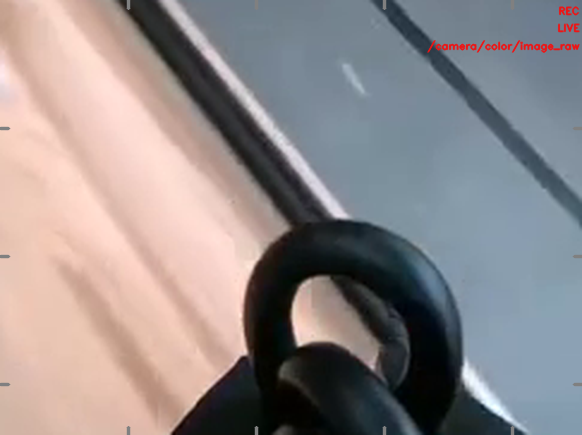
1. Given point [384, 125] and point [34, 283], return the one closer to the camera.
Point [34, 283]
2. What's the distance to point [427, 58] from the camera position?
204 cm
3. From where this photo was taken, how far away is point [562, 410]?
154 cm
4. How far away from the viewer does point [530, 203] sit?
186 cm
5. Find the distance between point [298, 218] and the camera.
50 cm
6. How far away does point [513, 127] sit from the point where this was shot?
199 cm
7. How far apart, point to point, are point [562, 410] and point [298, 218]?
123 cm
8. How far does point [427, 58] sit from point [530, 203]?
47 cm
